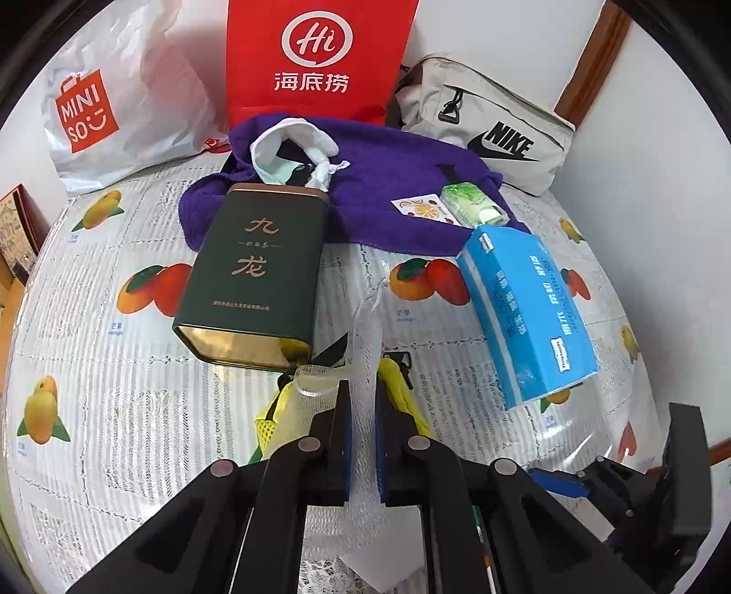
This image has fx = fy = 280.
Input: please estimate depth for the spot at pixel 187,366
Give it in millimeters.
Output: 170 millimeters.
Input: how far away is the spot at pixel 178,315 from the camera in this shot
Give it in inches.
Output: 5.0 inches.
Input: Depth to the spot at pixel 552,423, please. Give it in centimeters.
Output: 20.4 centimeters.
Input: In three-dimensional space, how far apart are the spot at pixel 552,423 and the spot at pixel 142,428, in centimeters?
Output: 33.7 centimeters.
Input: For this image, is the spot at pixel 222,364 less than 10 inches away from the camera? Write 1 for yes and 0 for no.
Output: 1
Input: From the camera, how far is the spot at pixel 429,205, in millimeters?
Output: 299 millimeters.
